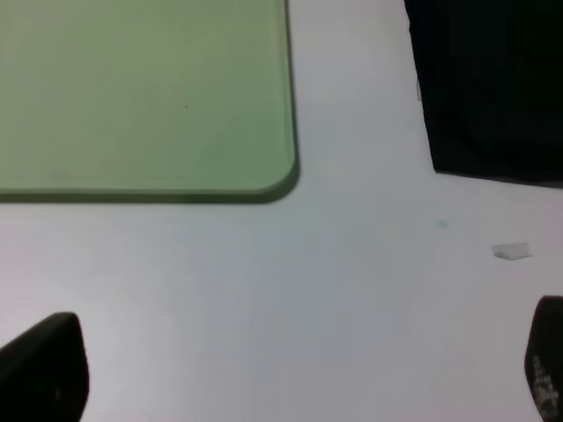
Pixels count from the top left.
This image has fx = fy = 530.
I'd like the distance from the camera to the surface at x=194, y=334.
About 352 mm from the camera.
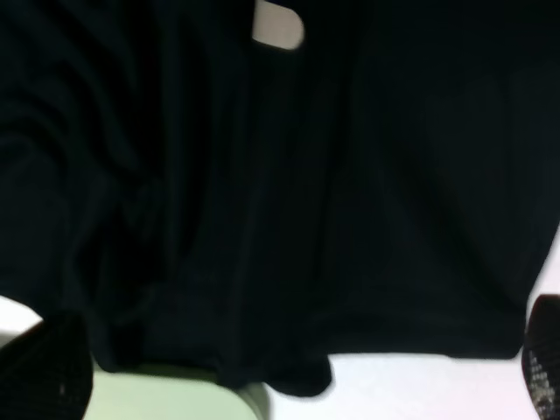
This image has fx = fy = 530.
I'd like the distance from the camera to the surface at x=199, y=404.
About 294 mm from the camera.
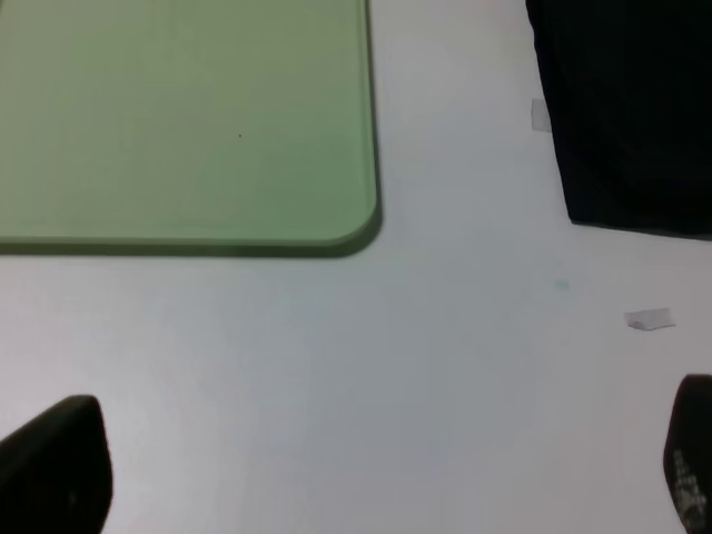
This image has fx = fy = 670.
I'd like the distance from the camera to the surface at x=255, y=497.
About 335 mm from the camera.
